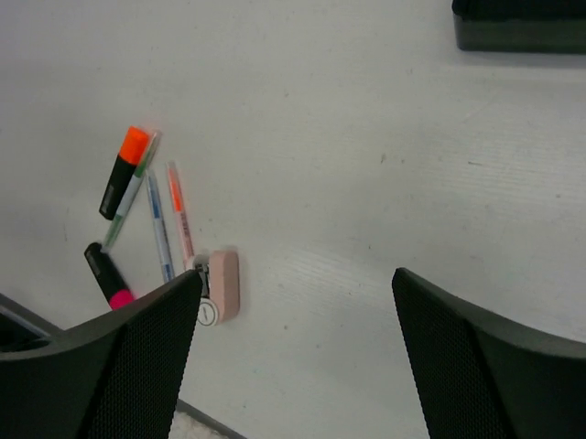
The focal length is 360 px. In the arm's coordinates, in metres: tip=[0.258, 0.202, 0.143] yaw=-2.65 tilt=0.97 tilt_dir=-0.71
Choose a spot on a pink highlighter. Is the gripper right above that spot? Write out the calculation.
Pink highlighter: at (116, 293)
Where the gripper would land: (382, 249)
Error right in the picture ≈ -0.276 m
Error up in the picture ≈ -0.054 m
Picture right, in the arm's axes = (cos(yaw), sin(yaw)) = (cos(-2.65), sin(-2.65)) = (-0.882, -0.472)
Picture up, in the arm's axes = (-sin(yaw), cos(yaw)) = (0.472, -0.882)
Move = error right × picture right + error up × picture up = -0.276 × (-0.882, -0.472) + (-0.054) × (0.472, -0.882) = (0.218, 0.178) m
Target = tip + move = (0.258, 0.202) + (0.218, 0.178) = (0.476, 0.380) m
Length of the move = √(0.218² + 0.178²) = 0.281 m
Lined up (within 0.02 m)? 0.281 ≥ 0.02, so no
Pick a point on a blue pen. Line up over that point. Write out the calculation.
Blue pen: at (151, 182)
Where the gripper would land: (382, 249)
Error right in the picture ≈ -0.237 m
Error up in the picture ≈ 0.062 m
Picture right, in the arm's axes = (cos(yaw), sin(yaw)) = (cos(-2.65), sin(-2.65)) = (-0.882, -0.472)
Picture up, in the arm's axes = (-sin(yaw), cos(yaw)) = (0.472, -0.882)
Move = error right × picture right + error up × picture up = -0.237 × (-0.882, -0.472) + 0.062 × (0.472, -0.882) = (0.238, 0.057) m
Target = tip + move = (0.258, 0.202) + (0.238, 0.057) = (0.496, 0.259) m
Length of the move = √(0.238² + 0.057²) = 0.245 m
Lined up to begin with (within 0.02 m)? 0.245 ≥ 0.02, so no
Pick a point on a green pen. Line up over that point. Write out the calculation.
Green pen: at (133, 187)
Where the gripper would land: (382, 249)
Error right in the picture ≈ -0.260 m
Error up in the picture ≈ 0.056 m
Picture right, in the arm's axes = (cos(yaw), sin(yaw)) = (cos(-2.65), sin(-2.65)) = (-0.882, -0.472)
Picture up, in the arm's axes = (-sin(yaw), cos(yaw)) = (0.472, -0.882)
Move = error right × picture right + error up × picture up = -0.260 × (-0.882, -0.472) + 0.056 × (0.472, -0.882) = (0.256, 0.073) m
Target = tip + move = (0.258, 0.202) + (0.256, 0.073) = (0.514, 0.275) m
Length of the move = √(0.256² + 0.073²) = 0.266 m
Lined up to begin with (within 0.02 m)? 0.266 ≥ 0.02, so no
